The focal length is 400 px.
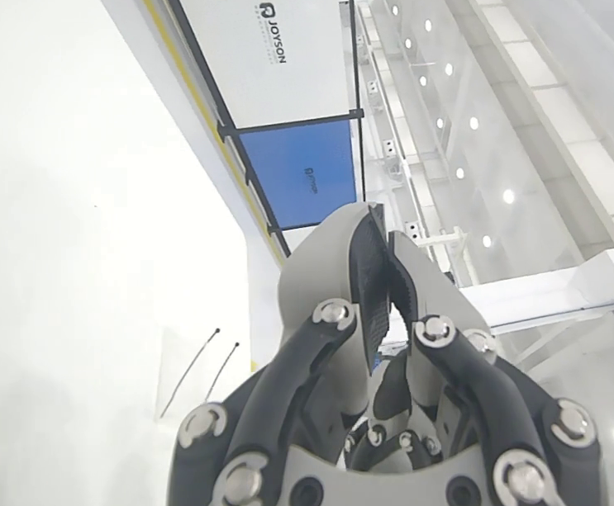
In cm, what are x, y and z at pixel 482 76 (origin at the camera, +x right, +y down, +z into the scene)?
(255.1, -260.7, 497.5)

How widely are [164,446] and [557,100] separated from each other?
467.7 centimetres

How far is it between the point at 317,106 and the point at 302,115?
13.9cm

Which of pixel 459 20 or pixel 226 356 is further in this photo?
pixel 459 20

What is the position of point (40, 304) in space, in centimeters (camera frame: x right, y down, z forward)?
(-17.5, 3.3, 29.2)

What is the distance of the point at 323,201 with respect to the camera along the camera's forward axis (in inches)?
136.73

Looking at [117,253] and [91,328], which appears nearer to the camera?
[91,328]

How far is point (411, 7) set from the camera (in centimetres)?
660.7

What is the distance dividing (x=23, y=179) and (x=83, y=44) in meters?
0.163

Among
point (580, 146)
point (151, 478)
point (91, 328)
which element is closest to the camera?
point (91, 328)

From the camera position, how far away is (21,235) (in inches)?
11.22

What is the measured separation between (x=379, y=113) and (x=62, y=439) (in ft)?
23.431

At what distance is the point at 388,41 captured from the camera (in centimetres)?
701.3

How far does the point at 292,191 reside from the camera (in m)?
3.366

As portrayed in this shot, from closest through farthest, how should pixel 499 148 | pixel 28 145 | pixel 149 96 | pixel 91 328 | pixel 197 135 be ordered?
pixel 28 145
pixel 91 328
pixel 149 96
pixel 197 135
pixel 499 148

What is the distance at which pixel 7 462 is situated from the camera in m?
0.248

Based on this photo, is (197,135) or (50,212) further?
(197,135)

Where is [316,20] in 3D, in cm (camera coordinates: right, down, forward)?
(5.2, -128.1, 201.0)

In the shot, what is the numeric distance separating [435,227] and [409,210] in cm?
54.2

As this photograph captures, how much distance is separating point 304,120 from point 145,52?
1.049 metres

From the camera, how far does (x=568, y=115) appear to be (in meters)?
3.458

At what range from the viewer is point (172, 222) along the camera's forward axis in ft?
1.684

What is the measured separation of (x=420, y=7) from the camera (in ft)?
20.861
